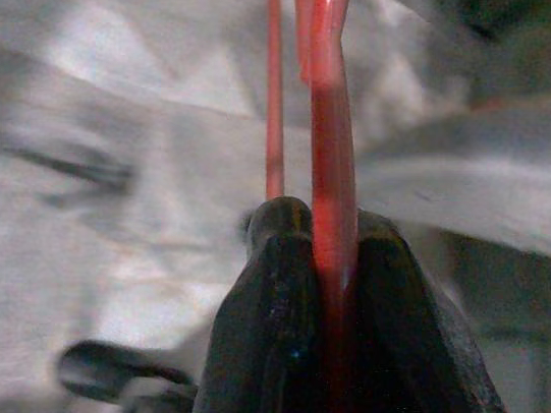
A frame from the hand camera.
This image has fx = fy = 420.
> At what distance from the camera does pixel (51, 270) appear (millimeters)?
607
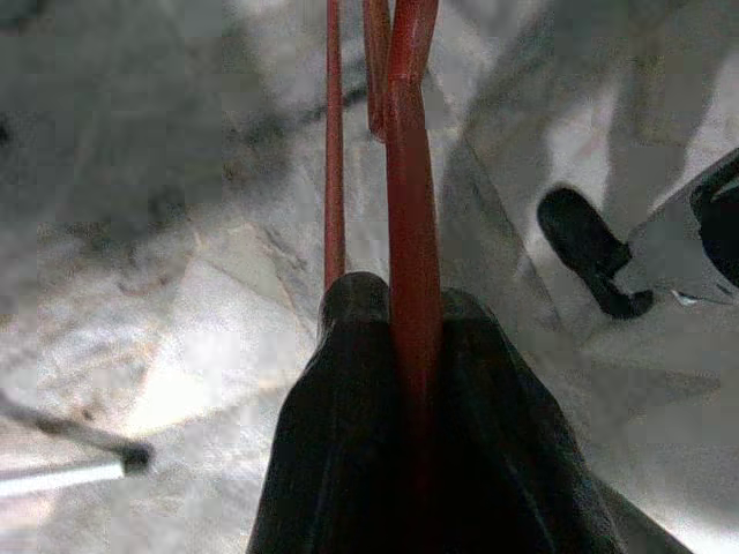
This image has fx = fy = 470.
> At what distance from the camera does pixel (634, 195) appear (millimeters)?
618
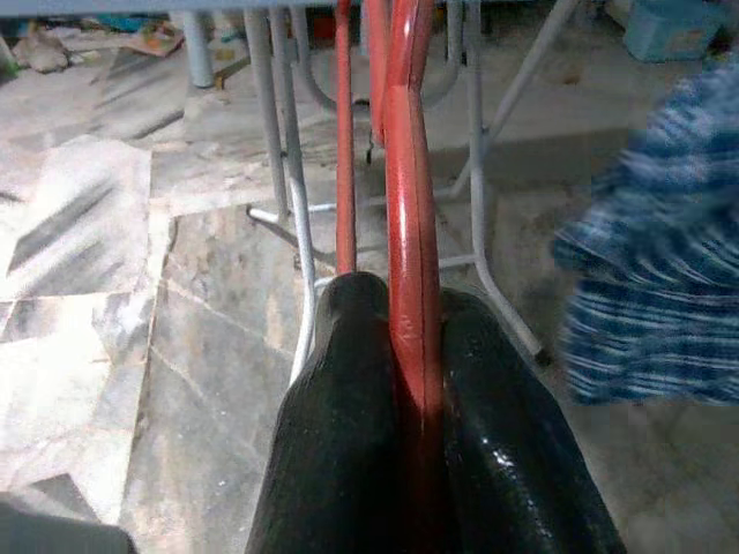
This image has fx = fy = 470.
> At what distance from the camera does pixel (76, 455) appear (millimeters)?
795
